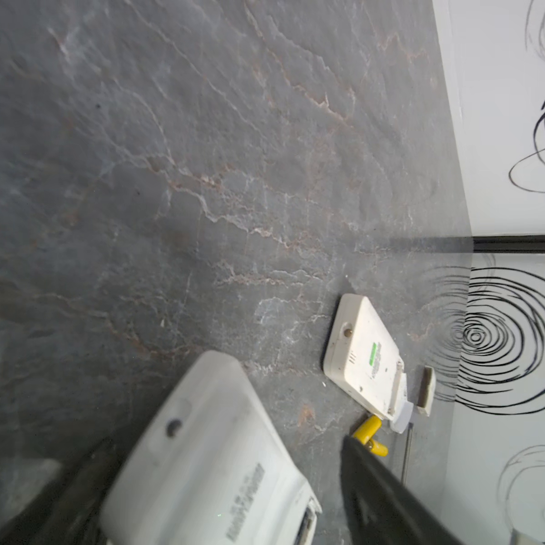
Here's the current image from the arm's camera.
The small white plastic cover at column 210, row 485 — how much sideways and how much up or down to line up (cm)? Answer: left: 0.5 cm and down: 1.1 cm
